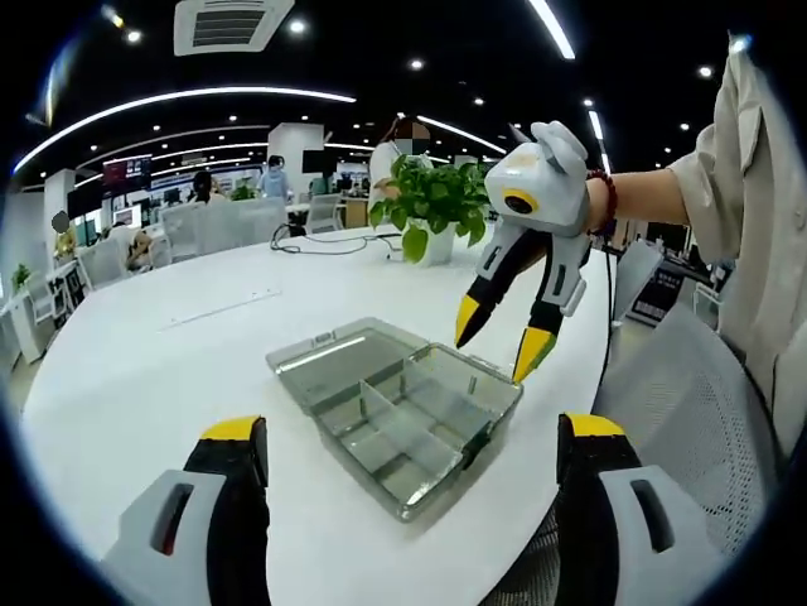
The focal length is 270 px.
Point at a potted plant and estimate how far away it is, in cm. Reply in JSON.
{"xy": [441, 201], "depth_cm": 65.3}
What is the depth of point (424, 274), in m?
0.67
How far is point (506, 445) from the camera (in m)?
0.22
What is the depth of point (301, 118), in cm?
419.1
